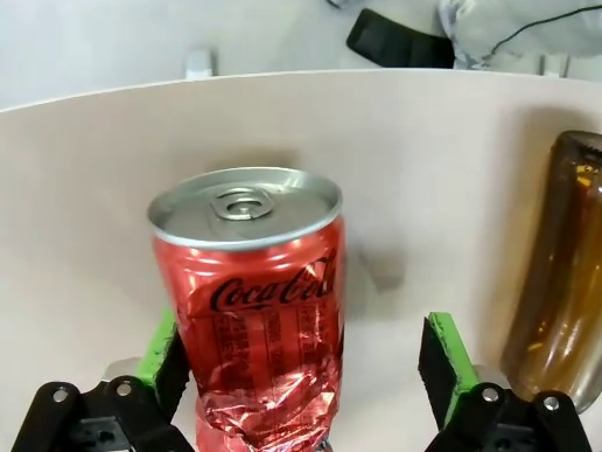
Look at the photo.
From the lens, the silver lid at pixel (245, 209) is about 10.5 cm away.
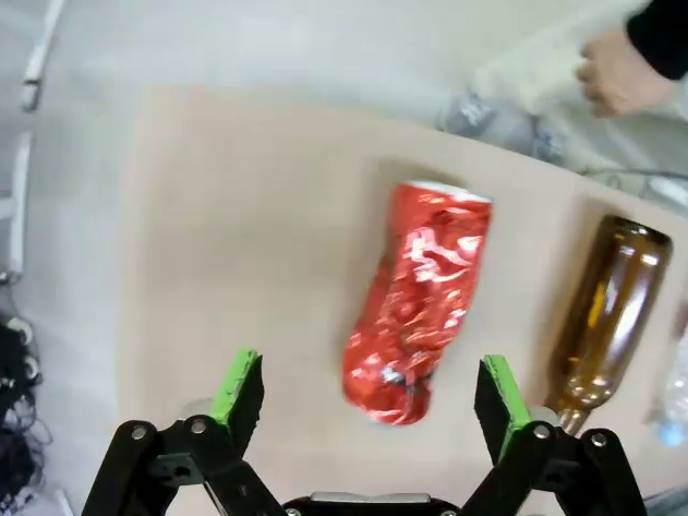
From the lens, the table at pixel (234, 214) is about 21.8 cm away.
